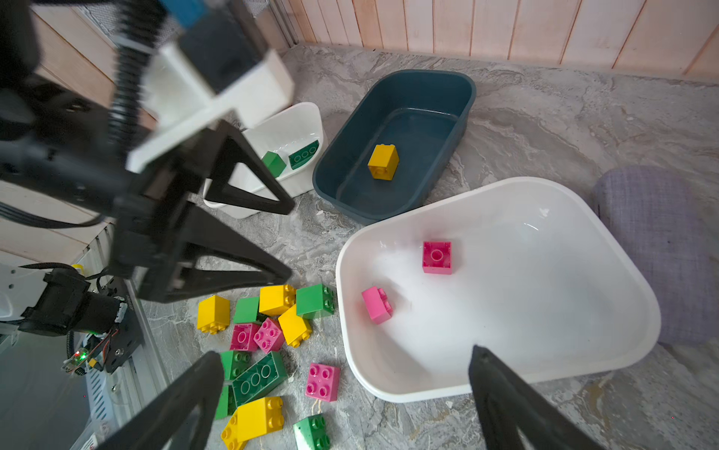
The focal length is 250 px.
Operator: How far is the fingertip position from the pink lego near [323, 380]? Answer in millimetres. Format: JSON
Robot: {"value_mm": 223}
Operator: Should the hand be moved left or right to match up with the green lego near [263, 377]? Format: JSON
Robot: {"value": "left"}
